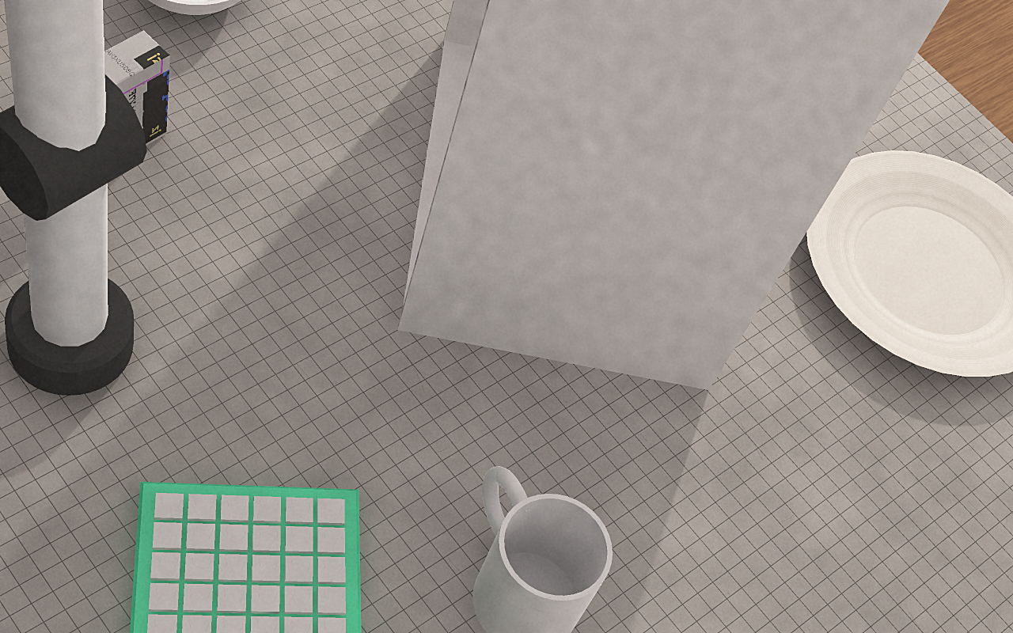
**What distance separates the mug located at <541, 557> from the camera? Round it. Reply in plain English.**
0.95 metres.

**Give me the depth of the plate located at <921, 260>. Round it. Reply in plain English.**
The plate located at <921, 260> sits about 1.16 metres away.

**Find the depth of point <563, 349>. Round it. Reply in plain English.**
Its depth is about 1.03 metres.

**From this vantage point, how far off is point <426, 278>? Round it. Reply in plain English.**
About 0.98 metres.

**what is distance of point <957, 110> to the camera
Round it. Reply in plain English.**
The camera is 1.26 metres from point <957, 110>.

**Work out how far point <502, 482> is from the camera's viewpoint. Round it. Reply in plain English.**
Approximately 0.91 metres.

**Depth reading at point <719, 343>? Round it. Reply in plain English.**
It's 1.01 metres away.

